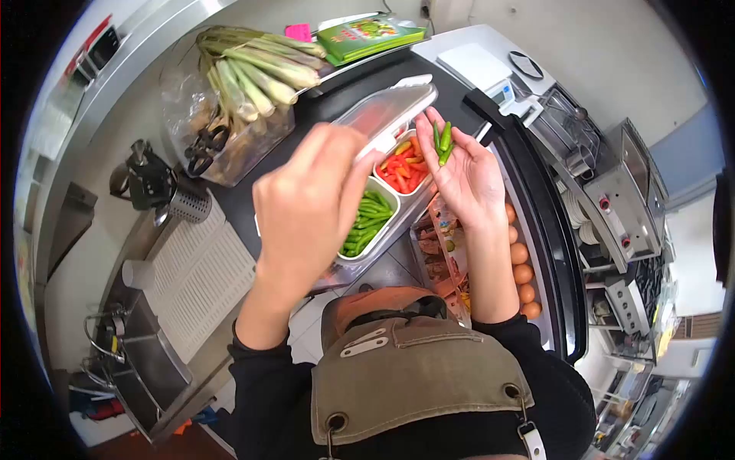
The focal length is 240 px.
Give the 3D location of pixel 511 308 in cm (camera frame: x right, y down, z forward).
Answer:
(20.8, 12.2, 29.3)

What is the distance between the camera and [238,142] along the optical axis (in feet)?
0.931

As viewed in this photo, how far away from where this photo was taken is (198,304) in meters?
0.551

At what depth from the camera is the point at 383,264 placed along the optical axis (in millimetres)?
1460

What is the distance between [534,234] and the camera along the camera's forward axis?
14.51 inches

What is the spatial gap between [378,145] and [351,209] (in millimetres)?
54

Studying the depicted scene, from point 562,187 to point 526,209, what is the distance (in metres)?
0.921

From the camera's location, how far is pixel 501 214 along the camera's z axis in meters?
0.236

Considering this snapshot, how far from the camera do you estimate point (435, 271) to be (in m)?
0.957

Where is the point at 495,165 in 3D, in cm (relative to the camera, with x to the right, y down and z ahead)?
(13.5, -6.9, 22.8)

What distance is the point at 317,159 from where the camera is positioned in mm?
132

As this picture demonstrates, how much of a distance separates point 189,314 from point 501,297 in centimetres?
82.3

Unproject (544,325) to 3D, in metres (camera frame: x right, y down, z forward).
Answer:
(0.358, 0.204, 0.360)

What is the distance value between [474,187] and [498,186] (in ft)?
0.091

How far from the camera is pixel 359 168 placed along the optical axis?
0.545ft

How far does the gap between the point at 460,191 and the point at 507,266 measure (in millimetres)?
122

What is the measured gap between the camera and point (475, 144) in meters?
0.235
